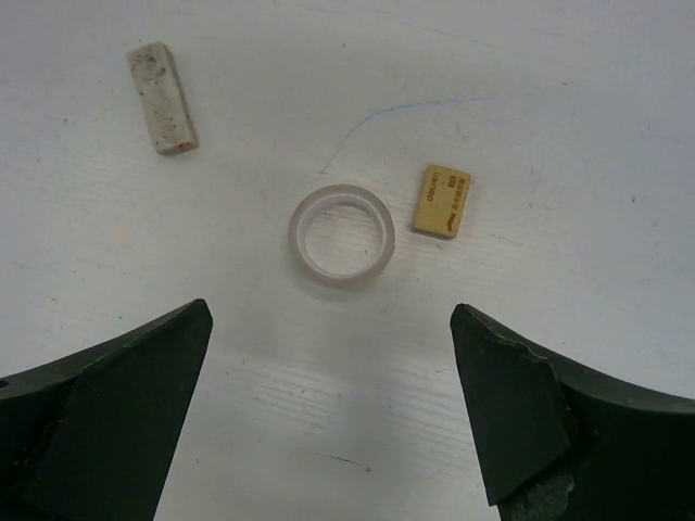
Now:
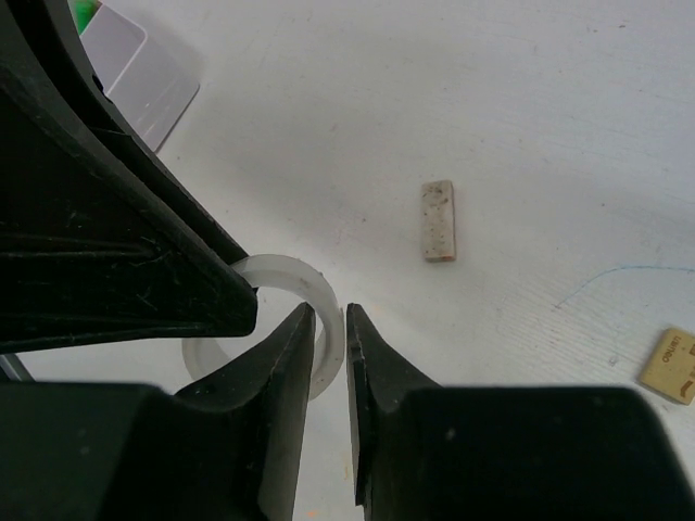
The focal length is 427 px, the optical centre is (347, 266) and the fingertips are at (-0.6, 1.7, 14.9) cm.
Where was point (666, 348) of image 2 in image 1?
[428, 187]
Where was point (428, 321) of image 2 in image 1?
[186, 229]
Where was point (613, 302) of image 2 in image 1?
[374, 153]
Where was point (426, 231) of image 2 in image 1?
[149, 116]
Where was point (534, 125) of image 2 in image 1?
out of view
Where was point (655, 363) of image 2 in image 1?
[422, 205]
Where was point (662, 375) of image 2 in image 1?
[430, 214]
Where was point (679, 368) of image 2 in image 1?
[443, 203]
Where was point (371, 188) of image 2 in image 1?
[60, 72]
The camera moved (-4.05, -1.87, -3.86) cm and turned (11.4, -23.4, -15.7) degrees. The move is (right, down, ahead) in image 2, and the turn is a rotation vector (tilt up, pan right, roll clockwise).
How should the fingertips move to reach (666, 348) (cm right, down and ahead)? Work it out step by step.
In image 1: (428, 187)
Lens distortion: small
With the camera's turn undone = (428, 187) rotated by (-11.4, 23.4, 15.7) degrees = (643, 322)
Parallax in y = 322 - 348 = -26 px
Pixels from centre = 322 - 266 = 56 px
Depth = (focal length · move down - pixels from centre · move ahead) / parallax = (427 · (-1.87) - 56 · (-3.86)) / (-26) = (-798.49 - (-216.16)) / (-26) = -582.33 / (-26) = 22.4 cm
Right of the camera ≈ 17.0 cm
Down from the camera ≈ 4.4 cm
From the fingertips = (right, down, depth) - fingertips = (17.0, 4.4, 22.4) - (-0.6, 1.7, 14.9) = (17.6, 2.7, 7.5) cm
If I closed now, would that point be between the fingertips? no
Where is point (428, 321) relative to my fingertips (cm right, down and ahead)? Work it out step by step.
In image 1: (186, 229)
Lens distortion: small
With the camera's turn undone = (186, 229) rotated by (-11.4, 23.4, 15.7) degrees = (370, 298)
Parallax in x = 370 - 428 = -58 px
Pixels from centre = 370 - 347 = 23 px
Depth = (focal length · move right - pixels from centre · move ahead) / parallax = (427 · (-4.05) - 23 · (-3.86)) / (-58) = (-1729.35 - (-88.78)) / (-58) = -1640.57 / (-58) = 28.3 cm
Right of the camera = (x - centre x) · depth / focal length = (428 - 347) · 28.3 / 427 = 5.4 cm
Down from the camera = (y - centre y) · depth / focal length = (321 - 266) · 28.3 / 427 = 3.6 cm
From the fingertips = (right, down, depth) - fingertips = (5.4, 3.6, 28.3) - (-0.6, 1.7, 14.9) = (6.0, 1.9, 13.4) cm
If I closed now, would that point be between the fingertips? no
